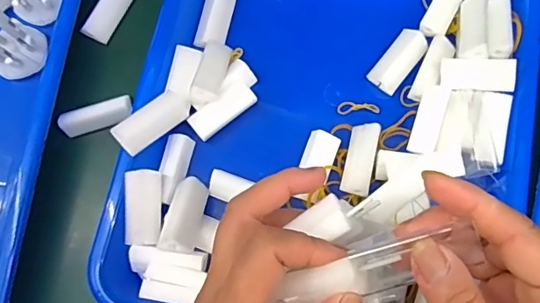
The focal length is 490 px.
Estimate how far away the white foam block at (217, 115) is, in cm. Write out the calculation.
Edges: (194, 132), (250, 88)
Actual size ≈ 4.6 cm
Size in the image = √((250 - 194)² + (132 - 88)²) = 71 px
Distance = focal length · actual size / size in the image = 490 · 4.6 / 71 = 31.7 cm
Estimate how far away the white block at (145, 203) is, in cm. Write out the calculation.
Edges: (142, 169), (142, 245)
Actual size ≈ 4.7 cm
Size in the image = 245 - 169 = 76 px
Distance = focal length · actual size / size in the image = 490 · 4.7 / 76 = 30.3 cm
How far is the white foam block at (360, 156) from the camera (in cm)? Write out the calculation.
Edges: (368, 123), (352, 195)
Actual size ≈ 4.8 cm
Size in the image = √((368 - 352)² + (195 - 123)²) = 74 px
Distance = focal length · actual size / size in the image = 490 · 4.8 / 74 = 31.8 cm
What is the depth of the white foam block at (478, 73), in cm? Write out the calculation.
Edges: (440, 75), (516, 76)
Actual size ≈ 4.9 cm
Size in the image = √((516 - 440)² + (76 - 75)²) = 76 px
Distance = focal length · actual size / size in the image = 490 · 4.9 / 76 = 31.6 cm
